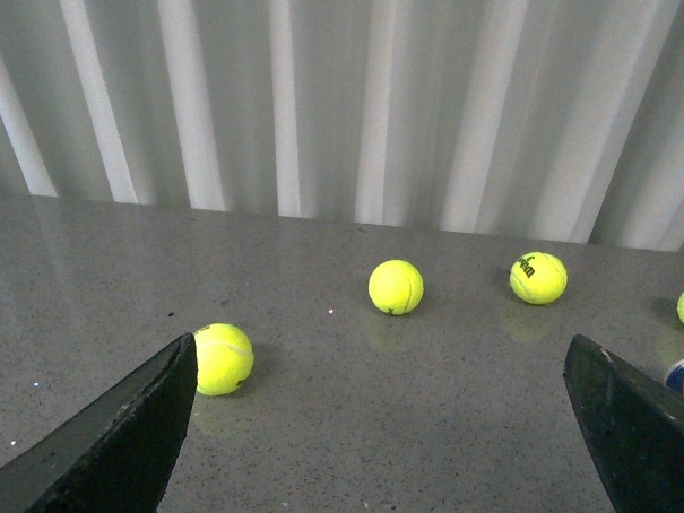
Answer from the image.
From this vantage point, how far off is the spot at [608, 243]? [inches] Its depth is about 29.9 inches.
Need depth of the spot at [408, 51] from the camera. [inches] It's about 24.2 inches away.
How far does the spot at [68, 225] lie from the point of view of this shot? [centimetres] Roughly 70.6 centimetres from the viewpoint.
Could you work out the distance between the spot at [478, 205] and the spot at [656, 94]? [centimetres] ~28.0 centimetres
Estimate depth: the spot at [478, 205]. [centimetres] Somewhere near 72.0 centimetres.
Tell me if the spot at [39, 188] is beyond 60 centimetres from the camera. Yes
